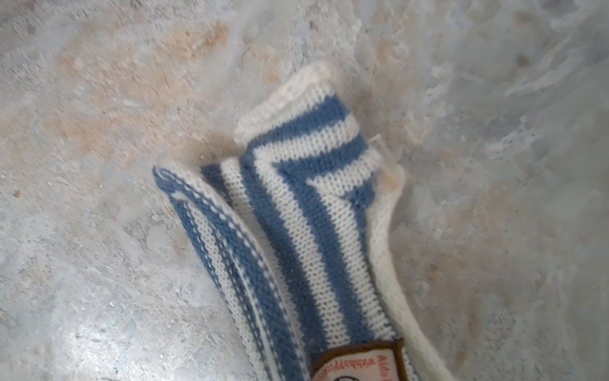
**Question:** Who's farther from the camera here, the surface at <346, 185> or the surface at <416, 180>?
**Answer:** surface at <416, 180>

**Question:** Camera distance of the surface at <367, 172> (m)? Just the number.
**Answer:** 0.129

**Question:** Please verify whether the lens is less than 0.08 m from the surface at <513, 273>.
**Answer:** nope

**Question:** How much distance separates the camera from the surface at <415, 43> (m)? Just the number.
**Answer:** 0.172

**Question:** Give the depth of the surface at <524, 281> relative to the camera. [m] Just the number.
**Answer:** 0.156

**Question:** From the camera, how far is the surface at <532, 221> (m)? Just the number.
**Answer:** 0.160

